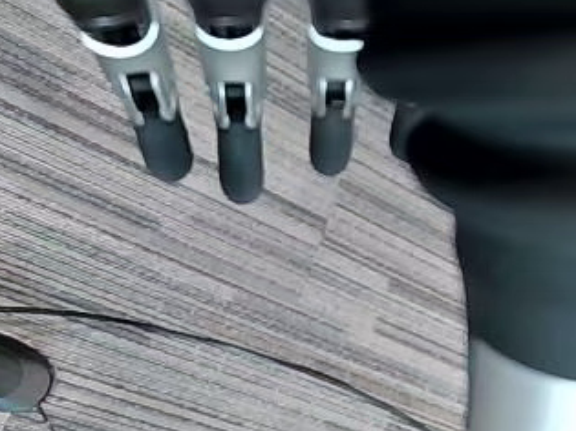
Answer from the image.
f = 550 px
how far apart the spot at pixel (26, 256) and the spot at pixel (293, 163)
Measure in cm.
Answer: They're about 30.8 centimeters apart.
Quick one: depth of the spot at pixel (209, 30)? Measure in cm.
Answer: Depth: 13.5 centimeters.
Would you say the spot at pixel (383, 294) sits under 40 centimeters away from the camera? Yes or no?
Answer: No
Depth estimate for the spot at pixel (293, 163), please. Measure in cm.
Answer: 67.3 centimeters, roughly.
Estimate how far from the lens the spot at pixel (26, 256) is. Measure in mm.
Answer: I'd estimate 554 millimeters.
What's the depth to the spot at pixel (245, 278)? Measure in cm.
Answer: The spot at pixel (245, 278) sits about 63.2 centimeters away.
